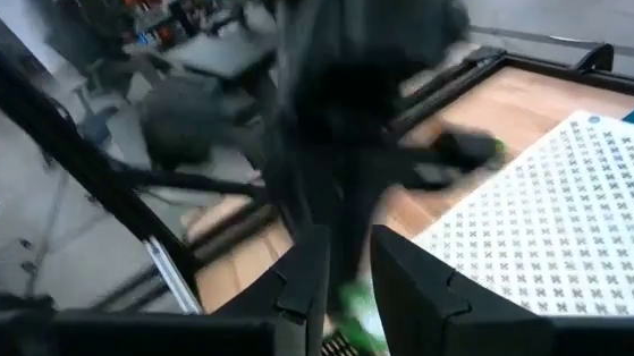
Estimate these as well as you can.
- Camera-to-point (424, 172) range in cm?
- About 20.4cm from the camera.
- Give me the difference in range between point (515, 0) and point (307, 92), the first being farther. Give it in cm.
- By about 277.7cm.
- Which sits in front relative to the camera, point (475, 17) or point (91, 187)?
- Point (91, 187).
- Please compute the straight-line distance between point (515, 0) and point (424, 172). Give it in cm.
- They're about 345.8cm apart.
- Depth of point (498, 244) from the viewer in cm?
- Depth: 31.9cm.
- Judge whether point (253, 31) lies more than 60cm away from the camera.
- Yes.
